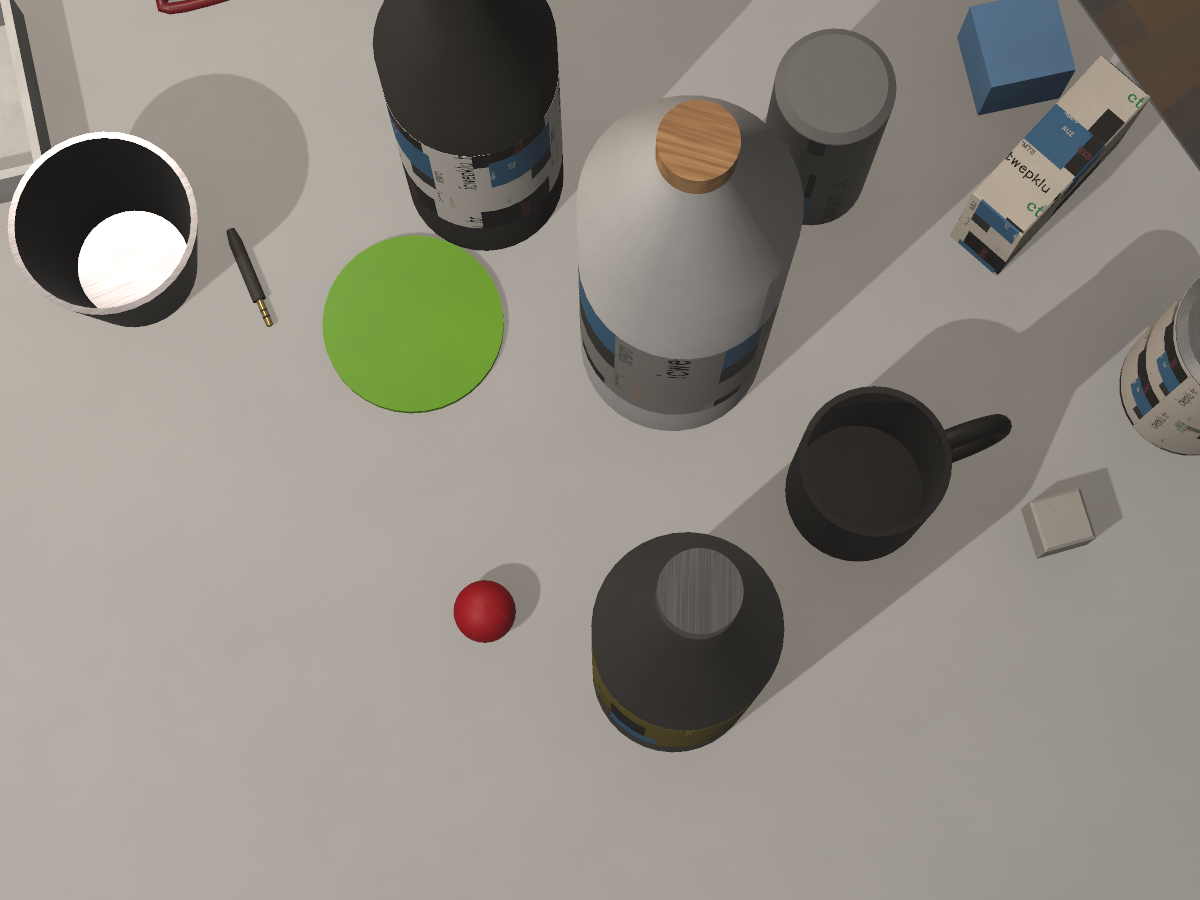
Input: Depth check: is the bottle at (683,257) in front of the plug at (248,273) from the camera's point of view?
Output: yes
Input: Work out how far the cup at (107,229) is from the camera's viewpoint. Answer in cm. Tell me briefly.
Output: The camera is 114.7cm from the cup at (107,229).
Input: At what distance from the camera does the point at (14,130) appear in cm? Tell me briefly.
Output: Somewhere near 115.7cm.
